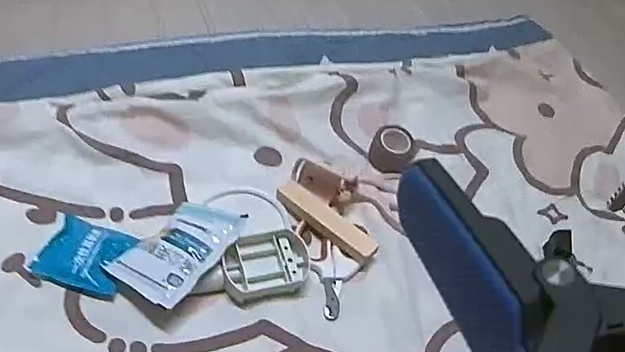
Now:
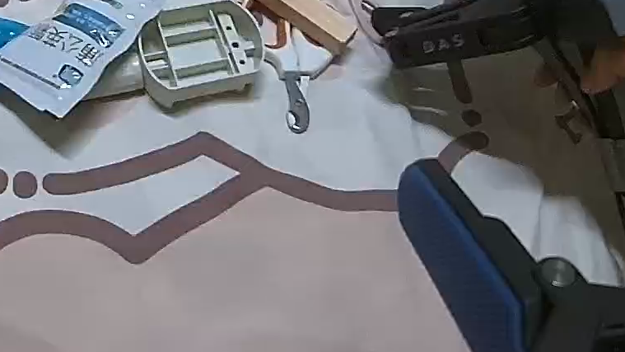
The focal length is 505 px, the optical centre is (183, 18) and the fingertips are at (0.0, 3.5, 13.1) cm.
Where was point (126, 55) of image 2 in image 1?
[213, 268]
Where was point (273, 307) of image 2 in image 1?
out of view
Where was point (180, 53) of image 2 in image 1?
[251, 266]
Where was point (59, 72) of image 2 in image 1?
[167, 277]
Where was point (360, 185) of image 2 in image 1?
out of view
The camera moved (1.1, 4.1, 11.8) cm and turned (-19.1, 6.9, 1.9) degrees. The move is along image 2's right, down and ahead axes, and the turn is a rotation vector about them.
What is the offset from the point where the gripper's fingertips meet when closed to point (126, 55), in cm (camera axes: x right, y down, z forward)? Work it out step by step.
Same point in image 1: (213, 268)
Lens distortion: too large to triangulate
Estimated depth ≈ 24.8 cm
Right of the camera = (x - centre x) · depth / focal length = (126 - 183) · 24.8 / 505 = -2.8 cm
Down from the camera = (y - centre y) · depth / focal length = (55 - 18) · 24.8 / 505 = 1.8 cm
From the fingertips = (right, down, depth) - fingertips = (-2.8, 1.8, 24.8) - (0.0, 3.5, 13.1) = (-2.8, -1.7, 11.7) cm
Would the fingertips close on that exact spot? no
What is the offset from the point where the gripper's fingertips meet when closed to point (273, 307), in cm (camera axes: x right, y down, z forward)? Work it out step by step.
Same point in image 1: out of view, so can't triangulate
Estimated depth ≈ 18.4 cm
Right of the camera ≈ 3.8 cm
Down from the camera ≈ 12.1 cm
From the fingertips = (right, down, depth) - fingertips = (3.8, 12.1, 18.4) - (0.0, 3.5, 13.1) = (3.8, 8.6, 5.3) cm
Would the fingertips close on that exact spot? no
